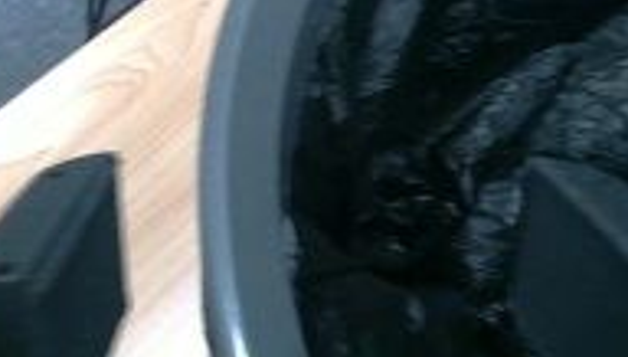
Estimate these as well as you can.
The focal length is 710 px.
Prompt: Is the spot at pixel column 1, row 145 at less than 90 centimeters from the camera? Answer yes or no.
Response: Yes

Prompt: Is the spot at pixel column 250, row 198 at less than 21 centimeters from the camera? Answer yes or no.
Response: Yes

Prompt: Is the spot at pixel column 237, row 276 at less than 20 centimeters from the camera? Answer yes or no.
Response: Yes

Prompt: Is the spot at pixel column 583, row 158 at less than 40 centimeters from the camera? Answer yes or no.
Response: Yes

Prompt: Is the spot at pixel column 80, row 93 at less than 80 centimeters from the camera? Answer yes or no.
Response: Yes

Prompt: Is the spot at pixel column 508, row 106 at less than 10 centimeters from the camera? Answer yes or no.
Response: No

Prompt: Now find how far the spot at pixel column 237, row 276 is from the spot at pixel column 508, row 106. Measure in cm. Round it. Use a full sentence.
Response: The distance of the spot at pixel column 508, row 106 from the spot at pixel column 237, row 276 is about 14 centimeters.

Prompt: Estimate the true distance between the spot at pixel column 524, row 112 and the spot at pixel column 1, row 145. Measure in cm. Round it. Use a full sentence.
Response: The vector from the spot at pixel column 524, row 112 to the spot at pixel column 1, row 145 has a length of 33 centimeters.

